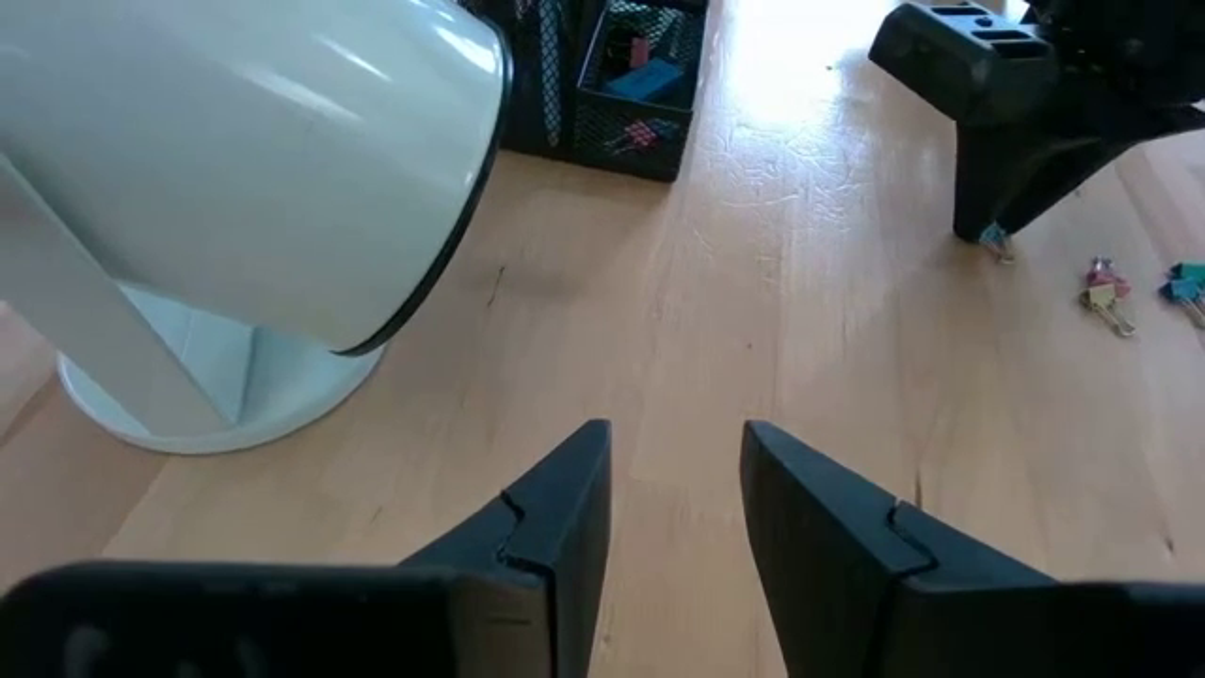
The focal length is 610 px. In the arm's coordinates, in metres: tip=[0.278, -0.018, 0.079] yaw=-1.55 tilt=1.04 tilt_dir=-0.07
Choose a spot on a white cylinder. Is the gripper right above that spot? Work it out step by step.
White cylinder: at (253, 140)
Where the gripper would land: (601, 598)
Error right in the image: about -0.084 m
Error up in the image: about 0.054 m
Image right, in the arm's axes = (cos(yaw), sin(yaw)) = (cos(-1.55), sin(-1.55)) = (0.021, -1.000)
Image up, in the arm's axes = (-sin(yaw), cos(yaw)) = (1.000, 0.021)
Move = error right * image right + error up * image up = -0.084 * (0.021, -1.000) + 0.054 * (1.000, 0.021) = (0.052, 0.085) m
Goal = tip + move = (0.278, -0.018) + (0.052, 0.085) = (0.330, 0.067) m
Distance to move = sqrt(0.052^2 + 0.085^2) = 0.100 m
Lined up (within 0.02 m)? 0.100 >= 0.02, so no
